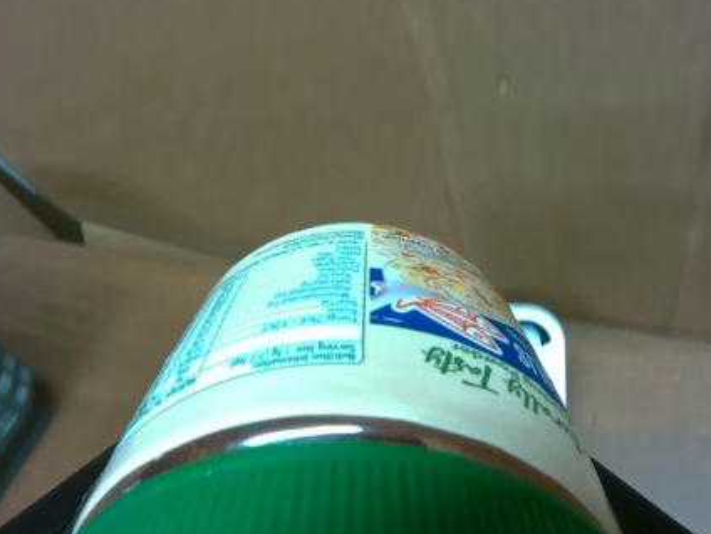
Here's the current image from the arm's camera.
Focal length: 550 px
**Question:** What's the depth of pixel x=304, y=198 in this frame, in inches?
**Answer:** 18.5 inches.

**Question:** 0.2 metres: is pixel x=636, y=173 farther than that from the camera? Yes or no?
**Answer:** Yes.

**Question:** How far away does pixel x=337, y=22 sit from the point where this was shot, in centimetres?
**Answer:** 30.4 centimetres.

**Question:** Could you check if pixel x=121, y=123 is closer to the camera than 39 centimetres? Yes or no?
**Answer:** No.

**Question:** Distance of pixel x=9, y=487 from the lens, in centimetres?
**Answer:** 52.8 centimetres.

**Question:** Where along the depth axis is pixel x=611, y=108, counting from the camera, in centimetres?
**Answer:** 27.7 centimetres.

